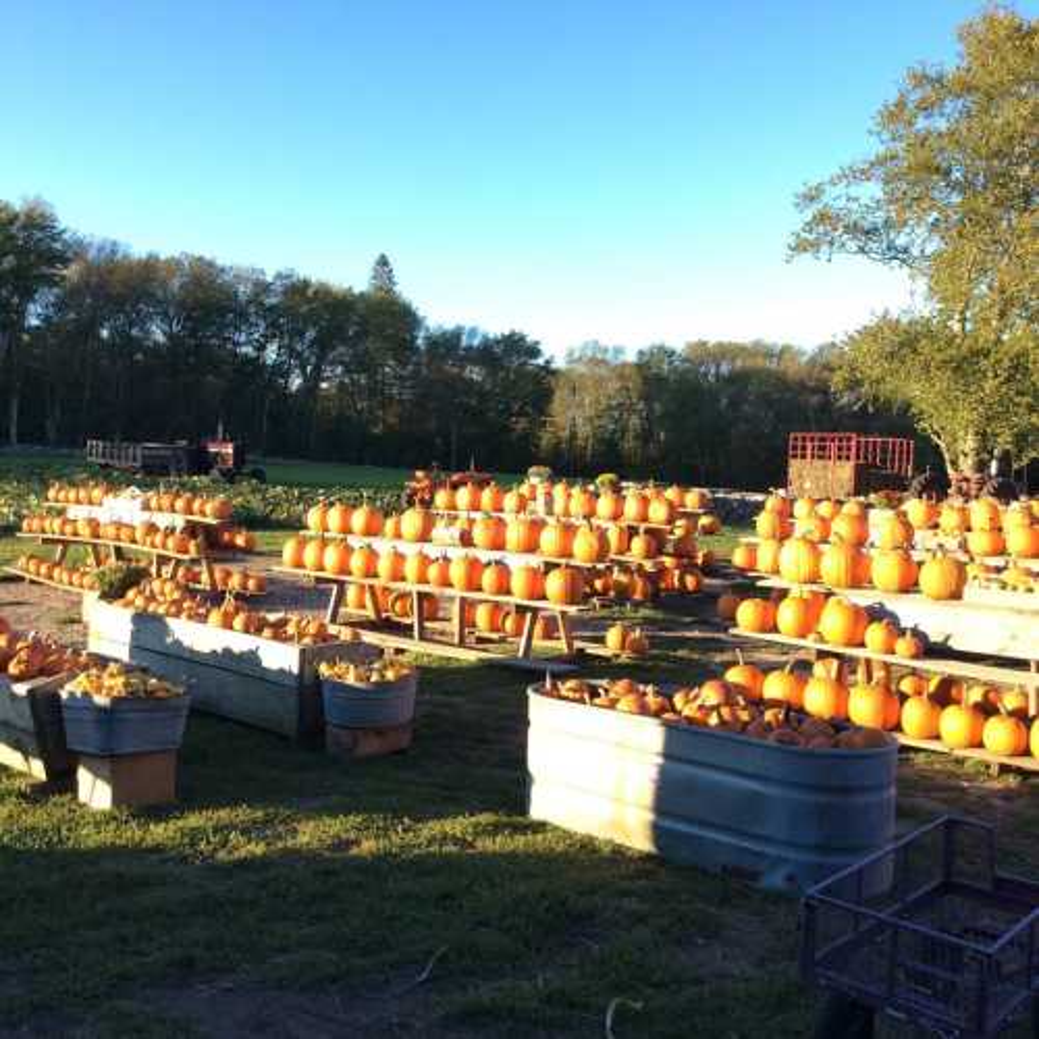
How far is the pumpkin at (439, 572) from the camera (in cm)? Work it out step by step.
Edge pixels: (438, 557), (438, 587)
Real span ≈ 27.1 cm
Span in pixels = 587 − 557 = 30 px
Focal length ≈ 1140 px
Depth = focal length × real span ÷ span in pixels = 1140 × 27.1 ÷ 30 = 1029.8 cm
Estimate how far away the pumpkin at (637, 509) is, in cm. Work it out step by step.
Edge pixels: (635, 491), (635, 524)
Real span ≈ 38.1 cm
Span in pixels = 524 − 491 = 33 px
Depth = focal length × real span ÷ span in pixels = 1140 × 38.1 ÷ 33 = 1316.2 cm
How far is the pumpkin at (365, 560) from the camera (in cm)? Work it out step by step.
Edge pixels: (363, 545), (363, 578)
Real span ≈ 32.4 cm
Span in pixels = 578 − 545 = 33 px
Depth = focal length × real span ÷ span in pixels = 1140 × 32.4 ÷ 33 = 1119.3 cm
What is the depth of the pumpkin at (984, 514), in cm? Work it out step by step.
Edge pixels: (966, 509), (1002, 509)
Real span ≈ 30.8 cm
Span in pixels = 1002 − 966 = 36 px
Depth = focal length × real span ÷ span in pixels = 1140 × 30.8 ÷ 36 = 975.3 cm
